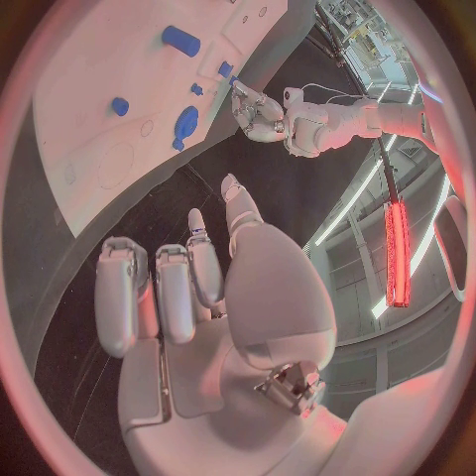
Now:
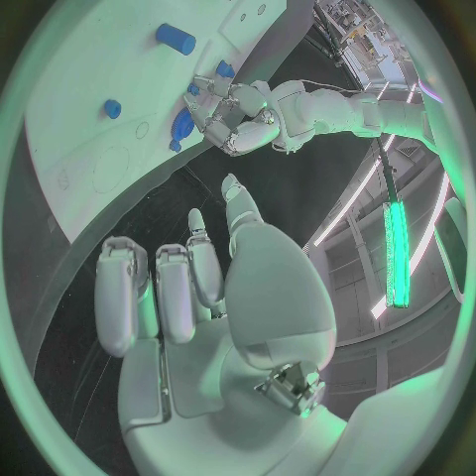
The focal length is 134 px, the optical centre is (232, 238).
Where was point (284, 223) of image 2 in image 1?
[285, 222]
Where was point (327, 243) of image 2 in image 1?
[328, 243]
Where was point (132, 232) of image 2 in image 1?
[134, 229]
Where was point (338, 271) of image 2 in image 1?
[339, 271]
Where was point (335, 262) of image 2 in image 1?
[336, 262]
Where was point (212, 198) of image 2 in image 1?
[214, 196]
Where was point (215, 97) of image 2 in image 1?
[217, 97]
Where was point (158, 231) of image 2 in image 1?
[160, 229]
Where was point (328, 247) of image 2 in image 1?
[329, 247]
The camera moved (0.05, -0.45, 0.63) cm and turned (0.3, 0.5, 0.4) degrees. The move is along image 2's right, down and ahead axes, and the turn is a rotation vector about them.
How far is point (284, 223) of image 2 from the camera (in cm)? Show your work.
Match in image 1: (285, 222)
Lens distortion: small
Without the rotation = (285, 222) rotated by (-0.3, -0.5, -0.4) degrees = (284, 222)
Disparity in y = 222 - 223 = -1 px, too small to triangulate
Depth ≈ 103.4 cm
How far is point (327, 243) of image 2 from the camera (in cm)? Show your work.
Match in image 1: (328, 243)
Lens distortion: too large to triangulate
Depth ≈ 259.6 cm
